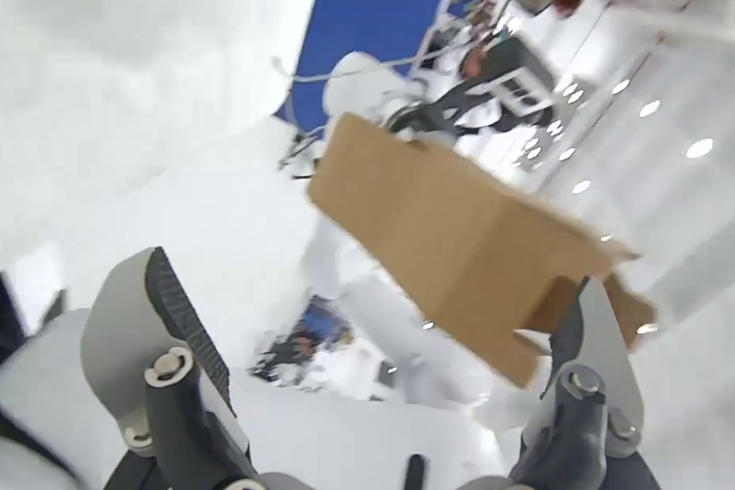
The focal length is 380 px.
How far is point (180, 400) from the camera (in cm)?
7.3
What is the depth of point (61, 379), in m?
0.389
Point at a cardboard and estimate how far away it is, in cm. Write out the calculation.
Location: (489, 263)
Edge pixels: (436, 324), (513, 189)
Size in pixels = √((513 - 436)² + (324 - 189)²) = 155 px
True size ≈ 8.3 cm
Distance = focal length · true size / size in pixels = 380 · 8.3 / 155 = 20.3 cm
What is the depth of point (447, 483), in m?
0.397
